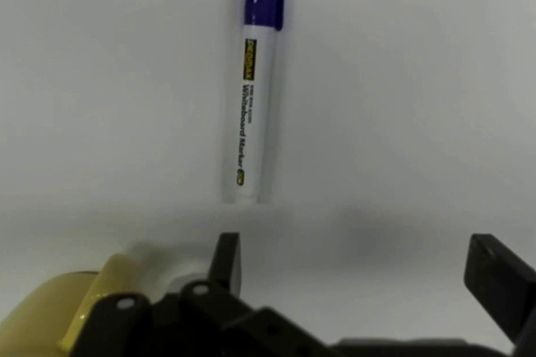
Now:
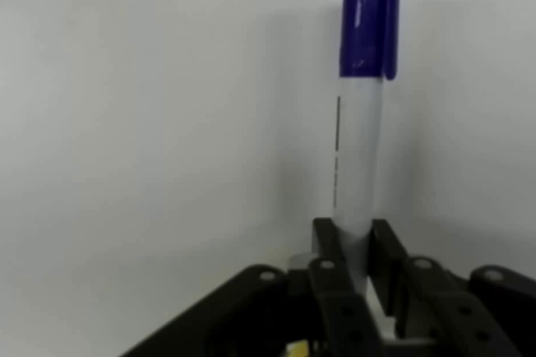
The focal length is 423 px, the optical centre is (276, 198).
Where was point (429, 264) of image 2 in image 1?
on the gripper
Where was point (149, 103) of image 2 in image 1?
out of view
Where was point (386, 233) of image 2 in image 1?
on the gripper
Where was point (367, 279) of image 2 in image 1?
moved
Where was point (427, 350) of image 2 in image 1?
on the gripper
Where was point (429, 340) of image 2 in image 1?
on the gripper
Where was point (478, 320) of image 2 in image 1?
on the gripper
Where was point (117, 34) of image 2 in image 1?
out of view
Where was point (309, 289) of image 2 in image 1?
on the gripper
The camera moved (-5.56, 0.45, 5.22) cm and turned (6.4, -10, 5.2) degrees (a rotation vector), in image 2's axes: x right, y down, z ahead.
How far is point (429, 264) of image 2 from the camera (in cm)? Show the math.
Same point in image 1: it moves with the camera, so can't triangulate
Estimated depth ≈ 12.8 cm
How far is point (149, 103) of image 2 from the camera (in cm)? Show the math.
Same point in image 1: out of view, so can't triangulate
Estimated depth ≈ 19.0 cm
